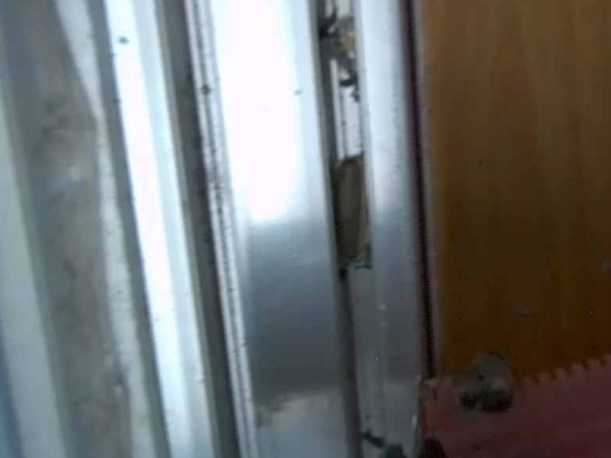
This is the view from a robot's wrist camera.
Give the pixel coordinates of an aluminium rail. It may not be in the frame, in which case answer 'missing'.
column 277, row 193
How far into the scene is the point at column 83, row 182, counting from the camera? Roughly is fine. Reply in plain English.
About 115 millimeters.
Tell me the distance from the viewpoint to the point at column 204, row 23. Roughly is fine. Reply in plain English.
Looks like 107 millimeters.
